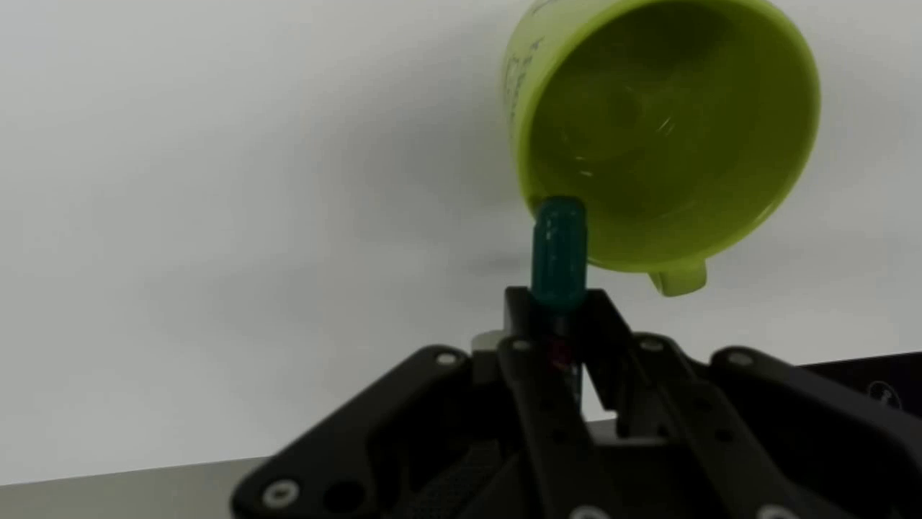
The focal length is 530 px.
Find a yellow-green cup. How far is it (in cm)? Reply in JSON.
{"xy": [660, 89], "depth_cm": 21.9}
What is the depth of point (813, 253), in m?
0.288
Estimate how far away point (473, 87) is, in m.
0.241
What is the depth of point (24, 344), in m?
0.326
